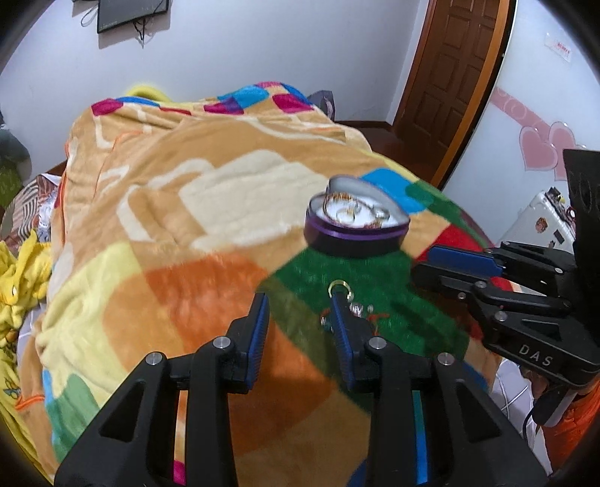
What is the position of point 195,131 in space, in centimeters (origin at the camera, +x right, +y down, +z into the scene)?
(-16.1, -16.9, 30.0)

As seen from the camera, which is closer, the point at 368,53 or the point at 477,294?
the point at 477,294

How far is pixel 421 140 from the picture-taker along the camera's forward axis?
66.80 inches

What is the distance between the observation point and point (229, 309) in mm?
142

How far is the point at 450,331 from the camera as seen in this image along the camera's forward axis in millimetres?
162

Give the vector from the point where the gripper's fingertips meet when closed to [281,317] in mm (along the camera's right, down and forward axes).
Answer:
(-13, 19, 27)

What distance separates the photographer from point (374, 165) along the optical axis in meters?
0.34

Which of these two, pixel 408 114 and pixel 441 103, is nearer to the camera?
pixel 441 103

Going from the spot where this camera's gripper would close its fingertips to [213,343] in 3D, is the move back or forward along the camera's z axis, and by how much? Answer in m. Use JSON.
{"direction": "back", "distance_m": 0.055}

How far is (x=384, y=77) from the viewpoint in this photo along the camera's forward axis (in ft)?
5.01

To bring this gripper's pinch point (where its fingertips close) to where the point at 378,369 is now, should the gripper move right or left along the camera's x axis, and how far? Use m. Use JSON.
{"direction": "right", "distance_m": 0.027}

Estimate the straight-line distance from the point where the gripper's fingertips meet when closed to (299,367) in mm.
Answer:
45

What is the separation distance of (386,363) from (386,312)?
0.380 feet

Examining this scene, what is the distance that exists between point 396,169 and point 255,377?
371 millimetres

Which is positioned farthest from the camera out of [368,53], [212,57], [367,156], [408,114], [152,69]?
[408,114]

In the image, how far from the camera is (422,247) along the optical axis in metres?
0.23

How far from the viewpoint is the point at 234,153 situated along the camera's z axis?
0.971 ft

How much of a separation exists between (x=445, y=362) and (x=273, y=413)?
9.5 cm

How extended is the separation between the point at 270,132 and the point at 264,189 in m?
0.13

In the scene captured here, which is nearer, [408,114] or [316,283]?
[316,283]

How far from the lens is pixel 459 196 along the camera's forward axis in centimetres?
103.1

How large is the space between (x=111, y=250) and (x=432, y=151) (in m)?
2.11

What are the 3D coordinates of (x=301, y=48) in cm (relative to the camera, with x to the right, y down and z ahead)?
(0.8, -124.5, 109.4)

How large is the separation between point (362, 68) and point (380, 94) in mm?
371

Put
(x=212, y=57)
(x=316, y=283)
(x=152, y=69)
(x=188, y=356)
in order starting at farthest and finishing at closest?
1. (x=212, y=57)
2. (x=152, y=69)
3. (x=316, y=283)
4. (x=188, y=356)

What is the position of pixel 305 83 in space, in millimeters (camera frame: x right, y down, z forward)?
(35, -1103, 1333)

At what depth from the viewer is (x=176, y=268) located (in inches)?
6.35
